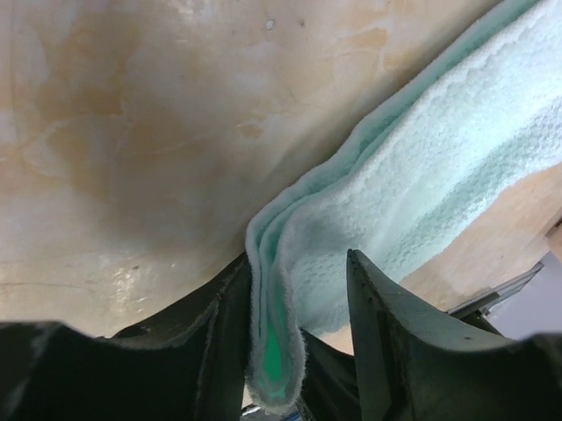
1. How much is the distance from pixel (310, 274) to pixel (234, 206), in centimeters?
About 5.3 cm.
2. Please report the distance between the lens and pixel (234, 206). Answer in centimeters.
About 12.8 cm.
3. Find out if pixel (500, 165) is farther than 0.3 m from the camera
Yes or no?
No.
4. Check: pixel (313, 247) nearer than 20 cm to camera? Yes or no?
Yes.
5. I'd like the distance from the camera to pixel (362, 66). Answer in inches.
About 4.6 in.
